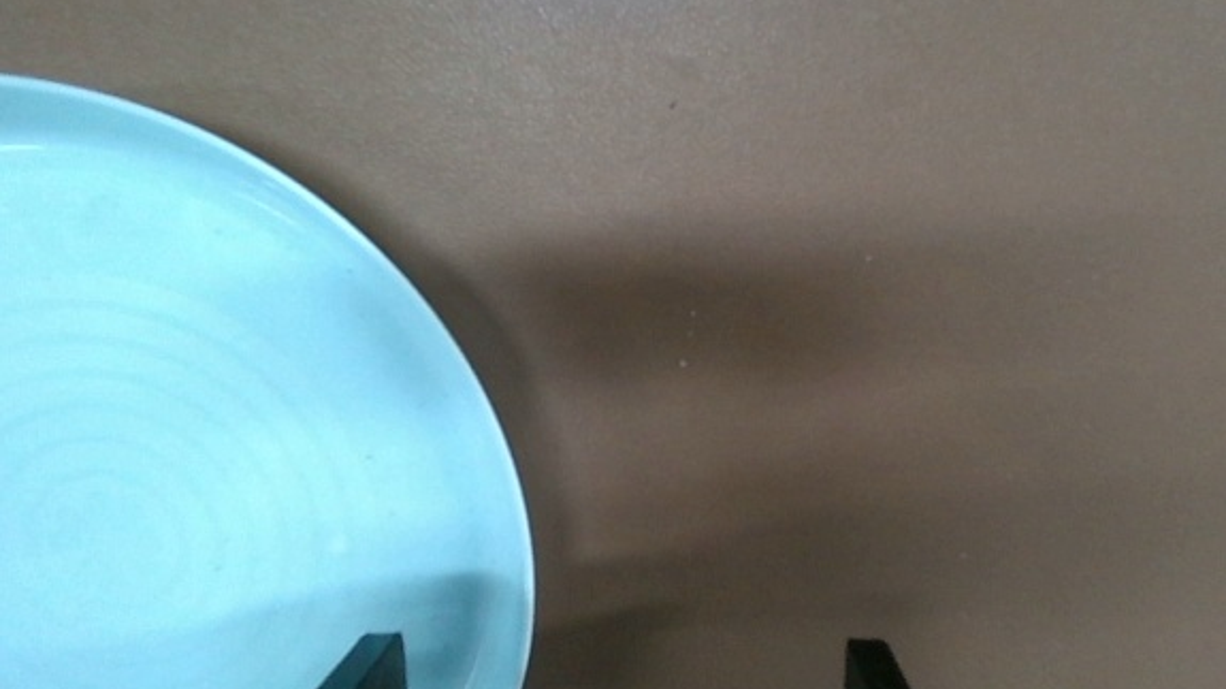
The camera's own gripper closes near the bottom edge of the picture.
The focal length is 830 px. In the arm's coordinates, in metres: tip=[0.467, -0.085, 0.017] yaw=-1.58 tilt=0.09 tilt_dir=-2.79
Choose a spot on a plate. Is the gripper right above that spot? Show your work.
Plate: pixel (190, 472)
Going straight down, the gripper lands at: (635, 615)
Error right in the picture ≈ -0.091 m
Error up in the picture ≈ 0.036 m
Picture right, in the arm's axes = (cos(yaw), sin(yaw)) = (cos(-1.58), sin(-1.58)) = (-0.009, -1.000)
Picture up, in the arm's axes = (-sin(yaw), cos(yaw)) = (1.000, -0.009)
Move = error right × picture right + error up × picture up = -0.091 × (-0.009, -1.000) + 0.036 × (1.000, -0.009) = (0.037, 0.091) m
New position = tip + move = (0.467, -0.085) + (0.037, 0.091) = (0.504, 0.006) m
Distance to move = √(0.037² + 0.091²) = 0.098 m
Lined up (within 0.02 m)? 0.098 ≥ 0.02, so no
